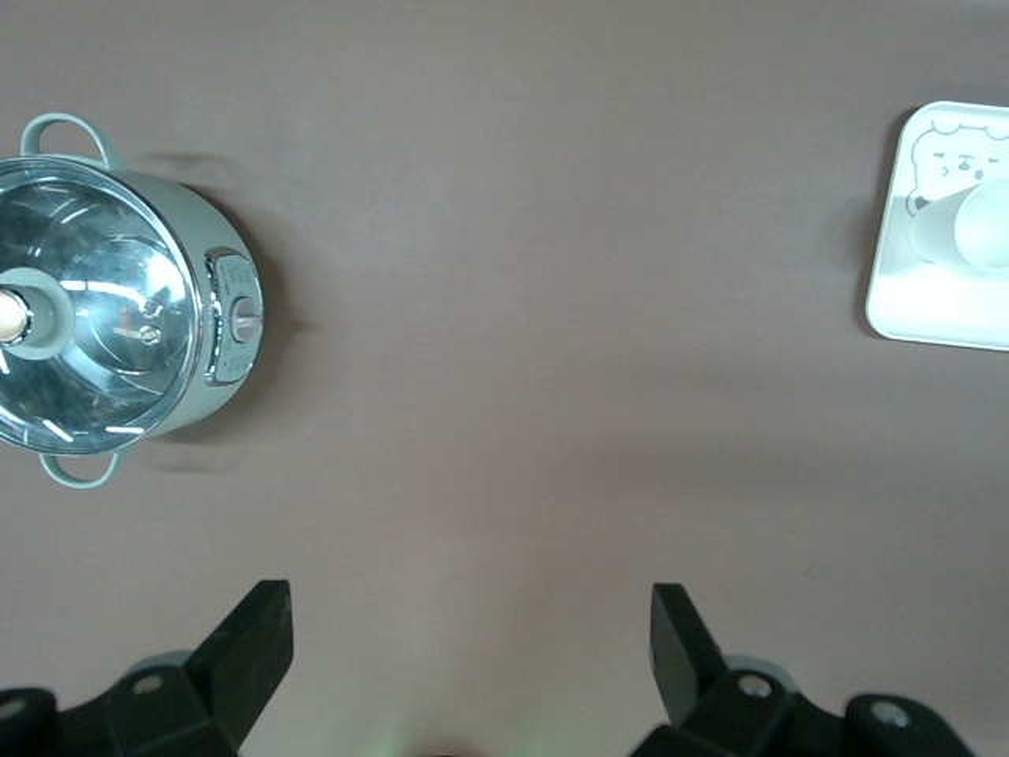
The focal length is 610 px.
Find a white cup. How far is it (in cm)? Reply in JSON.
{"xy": [962, 229], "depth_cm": 50.5}
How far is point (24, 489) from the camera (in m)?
0.666
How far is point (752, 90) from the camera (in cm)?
57.4
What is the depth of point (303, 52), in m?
0.582
